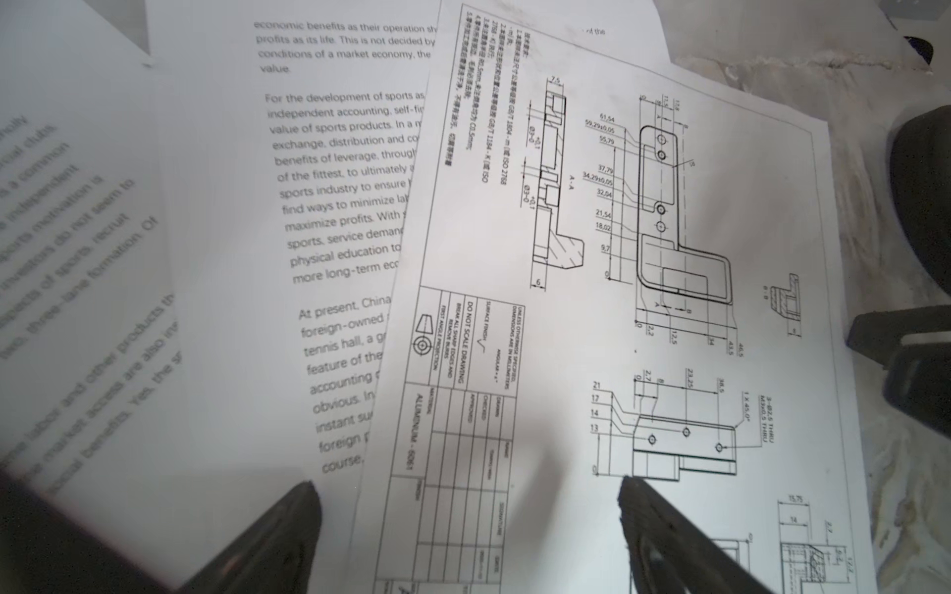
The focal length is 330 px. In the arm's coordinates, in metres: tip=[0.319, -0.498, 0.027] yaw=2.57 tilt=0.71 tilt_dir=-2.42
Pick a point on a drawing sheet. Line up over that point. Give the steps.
Drawing sheet: pixel (617, 308)
Going straight down, the gripper lands at: (457, 492)
Gap right in the image ≈ 0.063 m
Gap up in the image ≈ 0.059 m
Image right, in the arm's axes = (cos(yaw), sin(yaw)) = (cos(2.57), sin(2.57)) = (-0.841, 0.541)
Image up, in the arm's axes = (-sin(yaw), cos(yaw)) = (-0.541, -0.841)
Move = gap right × image right + gap up × image up = 0.063 × (-0.841, 0.541) + 0.059 × (-0.541, -0.841) = (-0.085, -0.016) m
New position = tip + move = (0.319, -0.498) + (-0.085, -0.016) = (0.234, -0.514) m
Distance to move = √((-0.085)² + (-0.016)²) = 0.086 m
Lined up before the move (within 0.02 m)? 0.086 ≥ 0.02, so no
